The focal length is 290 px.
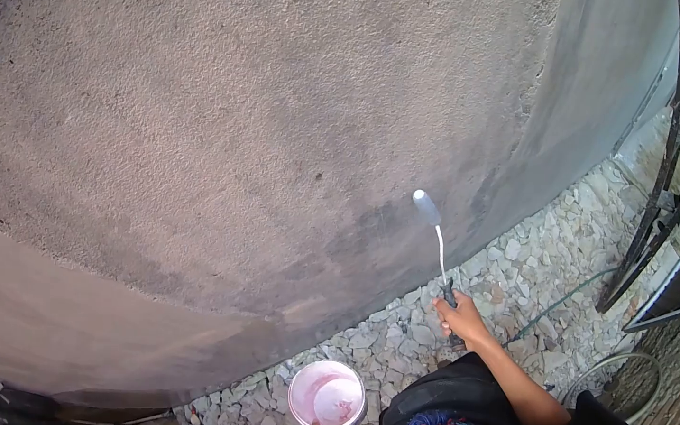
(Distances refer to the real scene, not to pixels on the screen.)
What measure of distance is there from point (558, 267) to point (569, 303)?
0.24 metres

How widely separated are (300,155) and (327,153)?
4.5cm

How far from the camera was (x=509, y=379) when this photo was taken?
13.50 inches

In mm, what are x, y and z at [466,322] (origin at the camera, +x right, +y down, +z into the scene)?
(210, 182, 433)

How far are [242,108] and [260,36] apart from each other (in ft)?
0.30

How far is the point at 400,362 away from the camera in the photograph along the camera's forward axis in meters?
1.33

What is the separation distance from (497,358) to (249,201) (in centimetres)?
47.1

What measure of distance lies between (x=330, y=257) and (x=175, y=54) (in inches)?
23.07

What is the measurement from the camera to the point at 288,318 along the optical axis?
3.042ft

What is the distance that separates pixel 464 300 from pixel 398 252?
47.1 centimetres

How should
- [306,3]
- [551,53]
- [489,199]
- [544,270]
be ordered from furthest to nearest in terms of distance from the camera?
[544,270]
[489,199]
[551,53]
[306,3]

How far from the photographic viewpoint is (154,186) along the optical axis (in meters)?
0.33

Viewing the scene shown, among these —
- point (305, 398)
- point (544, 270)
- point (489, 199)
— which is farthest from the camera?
point (544, 270)

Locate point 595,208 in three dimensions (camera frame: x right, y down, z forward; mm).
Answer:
(1734, -75, 1441)

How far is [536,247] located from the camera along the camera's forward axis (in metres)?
1.44

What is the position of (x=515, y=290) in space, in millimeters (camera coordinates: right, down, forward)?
(974, 423, 1383)

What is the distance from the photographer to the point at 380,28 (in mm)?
305

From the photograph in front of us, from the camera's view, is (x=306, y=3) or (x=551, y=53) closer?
(x=306, y=3)

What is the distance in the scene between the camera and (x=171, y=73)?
24.2 cm

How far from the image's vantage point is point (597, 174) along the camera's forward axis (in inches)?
59.50

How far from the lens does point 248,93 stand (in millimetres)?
309

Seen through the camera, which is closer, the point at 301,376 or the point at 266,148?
the point at 266,148

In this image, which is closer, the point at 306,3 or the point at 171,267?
the point at 306,3
